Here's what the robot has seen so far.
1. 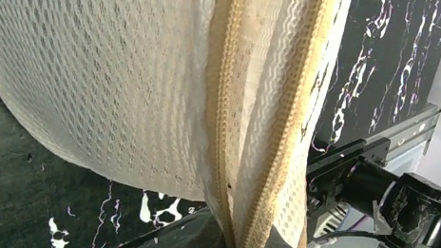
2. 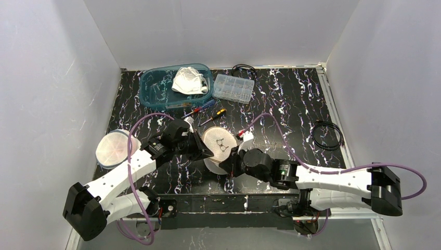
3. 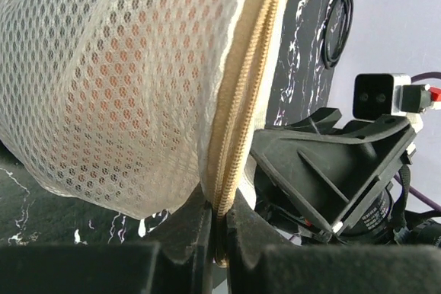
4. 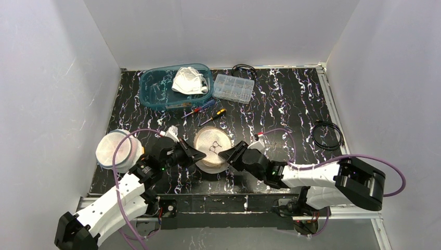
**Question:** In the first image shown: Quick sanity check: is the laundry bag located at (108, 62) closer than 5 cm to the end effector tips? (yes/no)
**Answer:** no

